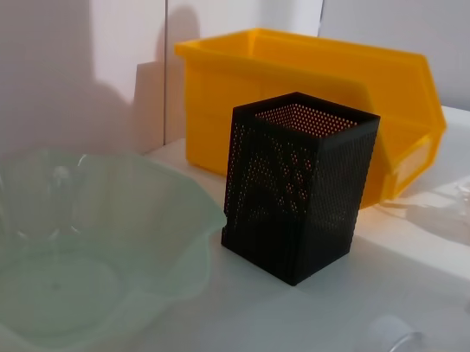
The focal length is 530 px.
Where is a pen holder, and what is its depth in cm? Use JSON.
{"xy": [300, 182], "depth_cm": 33.2}
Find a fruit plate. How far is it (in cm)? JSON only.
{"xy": [52, 259], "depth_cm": 38.1}
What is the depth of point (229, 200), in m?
0.381
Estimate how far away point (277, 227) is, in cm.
35.7
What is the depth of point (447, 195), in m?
0.509
